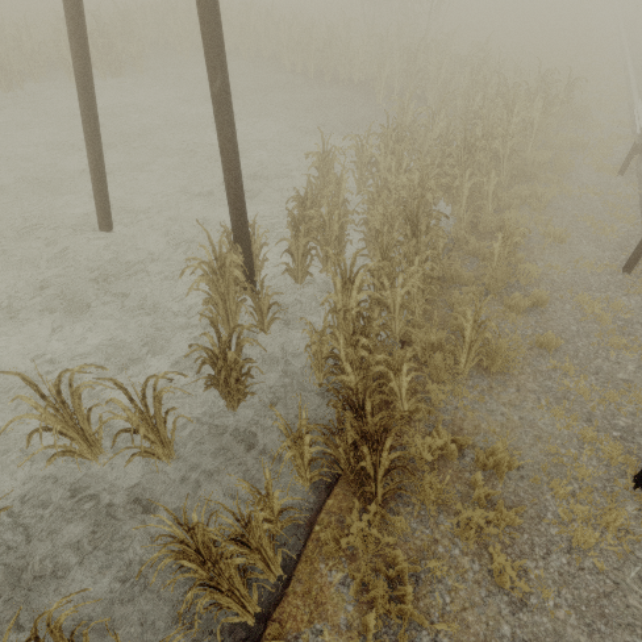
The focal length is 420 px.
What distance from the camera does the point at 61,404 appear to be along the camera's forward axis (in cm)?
469

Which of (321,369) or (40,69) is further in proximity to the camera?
(40,69)

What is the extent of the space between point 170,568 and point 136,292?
511cm

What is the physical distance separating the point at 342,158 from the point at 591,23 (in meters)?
29.3

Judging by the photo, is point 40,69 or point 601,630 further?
point 40,69

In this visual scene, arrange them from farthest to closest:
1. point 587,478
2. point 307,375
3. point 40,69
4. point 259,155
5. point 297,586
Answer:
point 40,69 > point 259,155 > point 307,375 > point 587,478 > point 297,586

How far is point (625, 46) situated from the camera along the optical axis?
77.2ft

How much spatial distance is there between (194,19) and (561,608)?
2539 centimetres

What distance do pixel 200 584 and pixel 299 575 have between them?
113 centimetres

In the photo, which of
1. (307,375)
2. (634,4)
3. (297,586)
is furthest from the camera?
(634,4)

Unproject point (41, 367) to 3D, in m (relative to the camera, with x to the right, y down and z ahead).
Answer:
(-4.36, 0.75, 6.70)

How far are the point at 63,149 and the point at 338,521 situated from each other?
13.0 metres

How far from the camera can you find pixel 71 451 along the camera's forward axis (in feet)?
16.8

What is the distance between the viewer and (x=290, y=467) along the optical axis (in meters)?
5.45

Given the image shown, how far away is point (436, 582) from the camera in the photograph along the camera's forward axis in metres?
4.22

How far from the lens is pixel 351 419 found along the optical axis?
13.4ft

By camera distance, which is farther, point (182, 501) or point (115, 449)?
point (115, 449)

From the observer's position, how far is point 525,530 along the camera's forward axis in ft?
15.1

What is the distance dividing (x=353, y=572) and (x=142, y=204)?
9.47 m

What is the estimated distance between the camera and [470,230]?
912cm

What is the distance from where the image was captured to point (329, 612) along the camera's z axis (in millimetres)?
4047

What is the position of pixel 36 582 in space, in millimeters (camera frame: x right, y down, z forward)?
(-3056, 2817, 4474)

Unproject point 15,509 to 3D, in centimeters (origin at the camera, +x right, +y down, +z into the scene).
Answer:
(-366, 228, 505)
